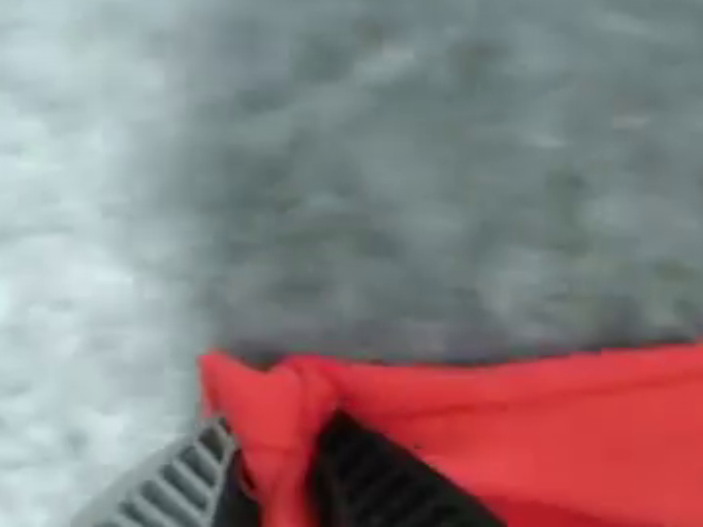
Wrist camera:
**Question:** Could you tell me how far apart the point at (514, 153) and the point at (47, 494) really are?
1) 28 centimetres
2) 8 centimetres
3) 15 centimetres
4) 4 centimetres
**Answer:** 2)

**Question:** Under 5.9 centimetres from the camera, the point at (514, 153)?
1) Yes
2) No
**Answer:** 2)

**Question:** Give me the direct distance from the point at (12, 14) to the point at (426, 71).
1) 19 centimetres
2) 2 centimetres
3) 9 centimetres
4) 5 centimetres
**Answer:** 4)

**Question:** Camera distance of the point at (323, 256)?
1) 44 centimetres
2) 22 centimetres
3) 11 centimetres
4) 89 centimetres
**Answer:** 3)

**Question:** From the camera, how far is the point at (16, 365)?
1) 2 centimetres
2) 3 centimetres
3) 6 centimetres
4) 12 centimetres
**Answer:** 4)

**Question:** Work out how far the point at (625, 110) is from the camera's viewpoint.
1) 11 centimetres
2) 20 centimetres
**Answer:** 1)

